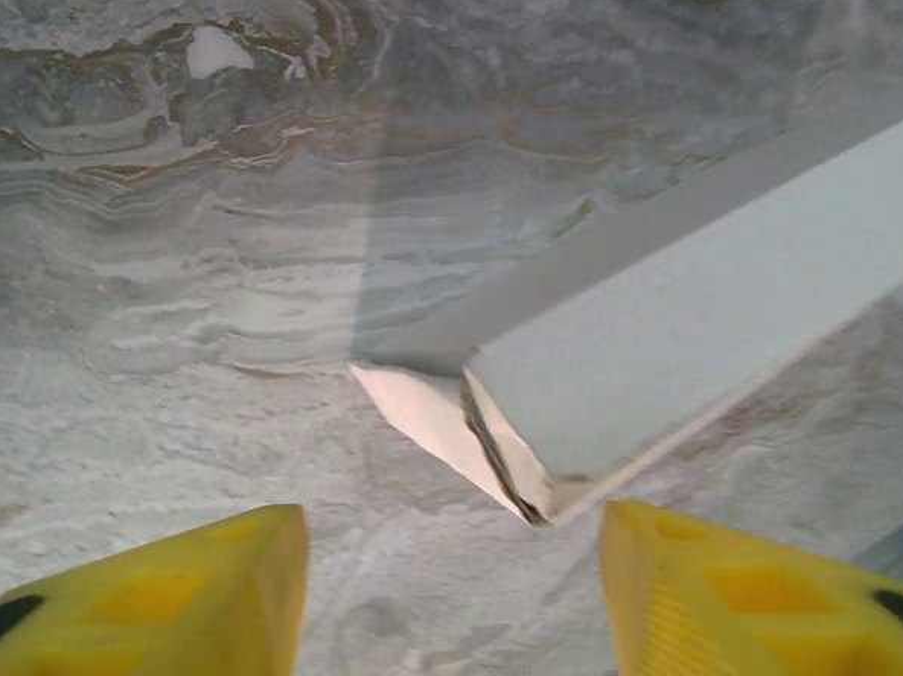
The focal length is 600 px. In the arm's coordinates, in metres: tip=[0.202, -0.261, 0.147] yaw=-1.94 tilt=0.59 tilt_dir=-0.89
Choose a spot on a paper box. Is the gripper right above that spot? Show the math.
Paper box: pixel (582, 363)
Spot straight below the gripper: (337, 428)
Offset right in the picture: about 0.021 m
Offset up in the picture: about 0.026 m
Picture right, in the arm's axes = (cos(yaw), sin(yaw)) = (cos(-1.94), sin(-1.94)) = (-0.361, -0.933)
Picture up, in the arm's axes = (-sin(yaw), cos(yaw)) = (0.933, -0.361)
Move = offset right * picture right + offset up * picture up = 0.021 * (-0.361, -0.933) + 0.026 * (0.933, -0.361) = (0.017, -0.029) m
New position = tip + move = (0.202, -0.261) + (0.017, -0.029) = (0.219, -0.290) m
Length of the move = sqrt(0.017^2 + (-0.029)^2) = 0.034 m
Lined up (within 0.02 m)? 0.034 >= 0.02, so no
